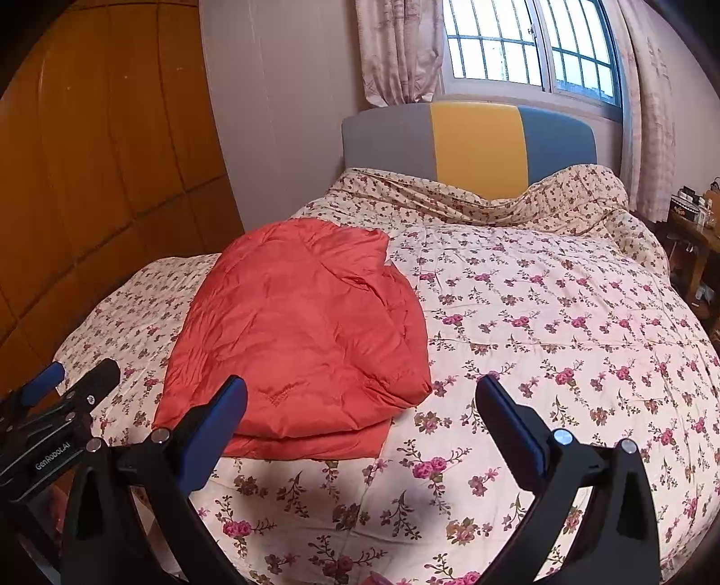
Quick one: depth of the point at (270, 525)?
Around 6.7in.

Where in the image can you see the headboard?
(559, 146)

